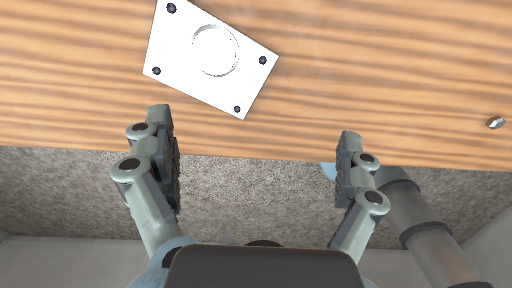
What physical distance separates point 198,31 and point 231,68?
0.200ft

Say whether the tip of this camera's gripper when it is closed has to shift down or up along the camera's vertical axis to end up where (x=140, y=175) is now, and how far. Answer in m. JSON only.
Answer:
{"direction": "down", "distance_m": 0.018}

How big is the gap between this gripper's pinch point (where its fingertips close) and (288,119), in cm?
21.6

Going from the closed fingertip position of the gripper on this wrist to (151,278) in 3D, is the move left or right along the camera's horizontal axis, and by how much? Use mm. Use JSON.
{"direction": "left", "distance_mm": 26}

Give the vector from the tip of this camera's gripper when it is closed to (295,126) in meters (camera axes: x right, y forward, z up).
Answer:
(0.070, 0.214, 0.026)

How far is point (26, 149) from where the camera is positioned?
52.53 inches

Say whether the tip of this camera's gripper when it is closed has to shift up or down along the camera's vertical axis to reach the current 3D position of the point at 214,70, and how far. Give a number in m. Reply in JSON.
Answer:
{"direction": "up", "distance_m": 0.098}

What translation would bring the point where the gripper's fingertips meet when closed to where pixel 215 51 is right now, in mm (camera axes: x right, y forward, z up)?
(-55, 123, 118)

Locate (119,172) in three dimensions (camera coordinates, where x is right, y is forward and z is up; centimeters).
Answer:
(-5.4, 7.9, -1.1)

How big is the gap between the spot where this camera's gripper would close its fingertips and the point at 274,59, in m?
0.18

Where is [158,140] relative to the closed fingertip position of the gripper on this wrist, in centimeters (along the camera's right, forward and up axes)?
(-4.9, -4.7, -0.4)

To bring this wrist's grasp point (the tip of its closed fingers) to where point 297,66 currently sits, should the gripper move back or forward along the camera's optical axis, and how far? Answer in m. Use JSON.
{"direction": "forward", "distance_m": 0.154}

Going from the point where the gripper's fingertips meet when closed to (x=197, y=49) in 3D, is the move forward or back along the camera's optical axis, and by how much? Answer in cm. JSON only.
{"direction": "forward", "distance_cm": 12.1}

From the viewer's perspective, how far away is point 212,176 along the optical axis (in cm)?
147.4

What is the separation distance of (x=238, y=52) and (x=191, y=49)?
6.4cm

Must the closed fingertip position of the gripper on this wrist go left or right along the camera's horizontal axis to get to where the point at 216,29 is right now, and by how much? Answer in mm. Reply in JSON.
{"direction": "left", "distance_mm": 51}

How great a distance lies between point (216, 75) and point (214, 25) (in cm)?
6.2

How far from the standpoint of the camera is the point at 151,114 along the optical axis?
0.12 metres

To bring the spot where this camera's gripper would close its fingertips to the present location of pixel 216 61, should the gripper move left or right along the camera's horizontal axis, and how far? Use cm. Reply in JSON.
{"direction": "left", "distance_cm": 5.5}

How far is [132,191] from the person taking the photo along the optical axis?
3.05 inches
